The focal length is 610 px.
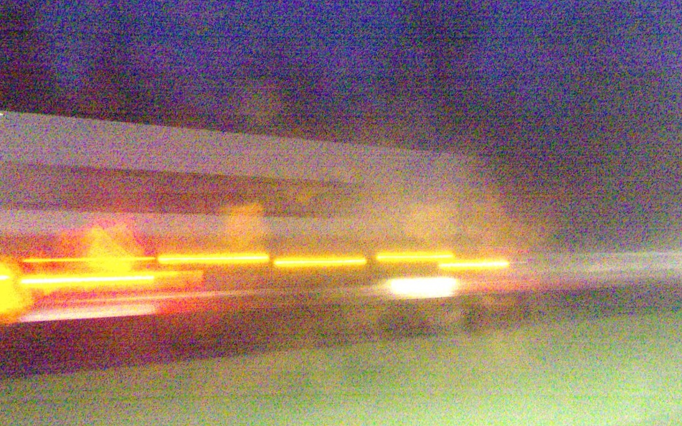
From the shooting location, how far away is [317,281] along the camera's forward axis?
16172 mm

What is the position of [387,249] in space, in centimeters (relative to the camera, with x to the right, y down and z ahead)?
(130, 97, 1705)

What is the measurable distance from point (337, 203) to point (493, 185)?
5416 mm

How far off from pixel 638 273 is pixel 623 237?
46167 mm

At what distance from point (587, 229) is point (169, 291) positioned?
4112 centimetres

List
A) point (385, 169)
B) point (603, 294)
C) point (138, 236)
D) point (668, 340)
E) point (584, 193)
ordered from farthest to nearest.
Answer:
point (584, 193) → point (385, 169) → point (138, 236) → point (603, 294) → point (668, 340)

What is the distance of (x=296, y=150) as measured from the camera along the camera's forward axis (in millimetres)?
15988

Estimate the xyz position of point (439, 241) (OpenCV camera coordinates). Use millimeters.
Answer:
(2910, 812, 17855)

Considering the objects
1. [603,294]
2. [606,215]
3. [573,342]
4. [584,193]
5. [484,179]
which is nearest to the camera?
[573,342]

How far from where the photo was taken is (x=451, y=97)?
5959 cm

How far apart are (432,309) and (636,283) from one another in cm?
253

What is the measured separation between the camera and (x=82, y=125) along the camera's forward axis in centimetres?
1382

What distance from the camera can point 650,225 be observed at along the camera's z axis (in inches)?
2057

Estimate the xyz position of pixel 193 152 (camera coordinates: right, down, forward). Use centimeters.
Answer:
(-345, -136, 1485)

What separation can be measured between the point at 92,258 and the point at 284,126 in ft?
17.6

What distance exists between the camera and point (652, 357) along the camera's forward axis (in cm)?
375

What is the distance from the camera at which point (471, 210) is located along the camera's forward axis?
60.4 feet

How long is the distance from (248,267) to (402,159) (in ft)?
17.3

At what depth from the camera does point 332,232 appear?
53.6 feet

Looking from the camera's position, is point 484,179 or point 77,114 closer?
point 77,114

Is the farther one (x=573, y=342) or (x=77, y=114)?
(x=77, y=114)

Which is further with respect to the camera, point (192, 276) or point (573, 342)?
point (192, 276)

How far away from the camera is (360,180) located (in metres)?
16.8
